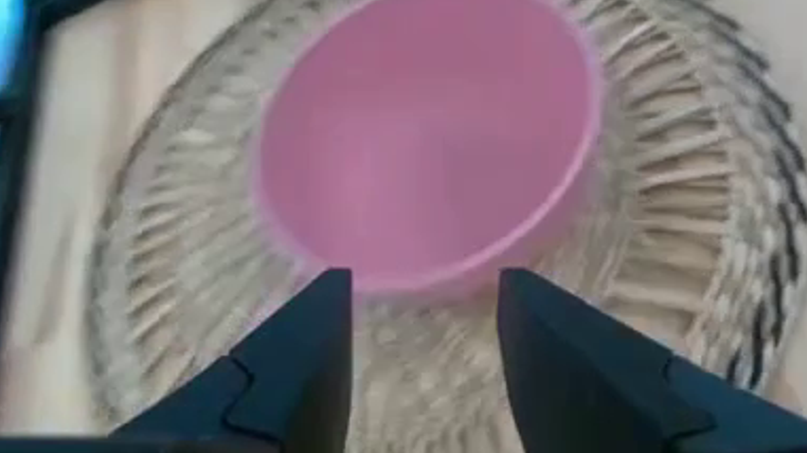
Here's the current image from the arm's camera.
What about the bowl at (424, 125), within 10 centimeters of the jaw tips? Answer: Nope
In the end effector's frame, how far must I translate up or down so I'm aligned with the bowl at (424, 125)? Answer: Down: 3.6 centimeters
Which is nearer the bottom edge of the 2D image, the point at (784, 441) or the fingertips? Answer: The point at (784, 441)
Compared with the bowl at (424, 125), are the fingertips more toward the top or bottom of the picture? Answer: Bottom
